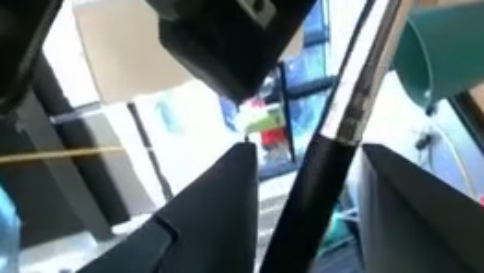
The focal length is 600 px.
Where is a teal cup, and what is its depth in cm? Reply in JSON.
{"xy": [462, 37], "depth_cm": 47.3}
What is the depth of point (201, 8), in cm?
19.5
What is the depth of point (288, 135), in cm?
286.0
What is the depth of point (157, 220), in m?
0.07
